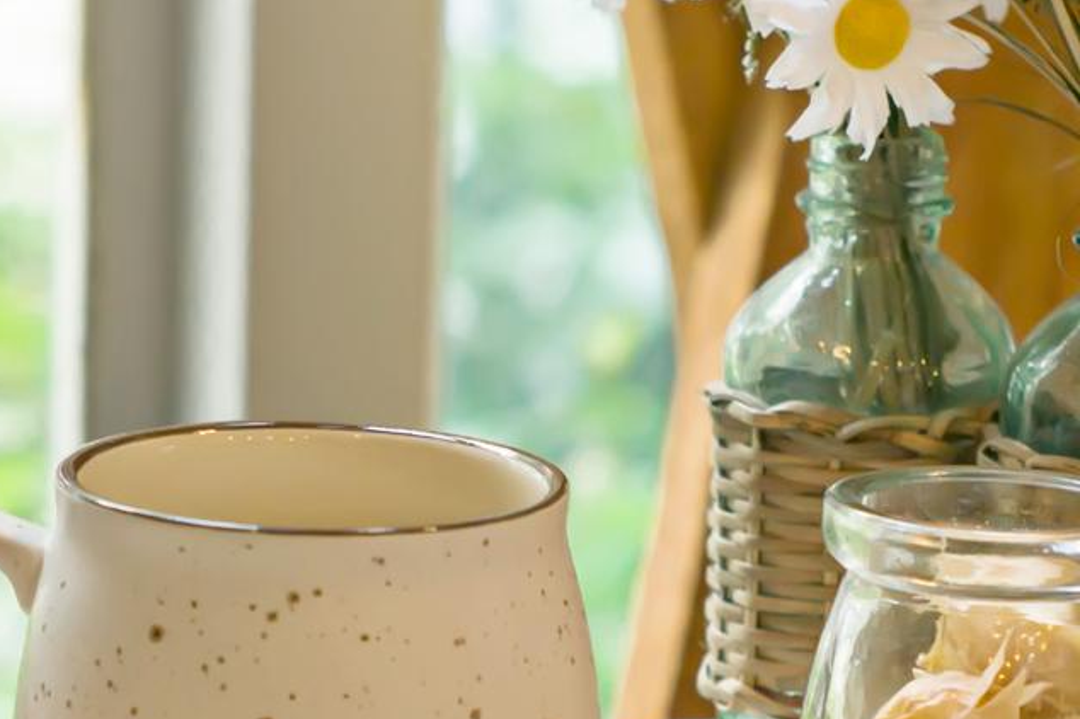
Q1. Range to the glass bottle vase at pixel column 857, row 348? (in cm)
A1. 77.6 centimeters.

Q2. How big is the wicker basket at pixel column 789, row 537 along its longest side? (in cm)
A2. 6.9 centimeters.

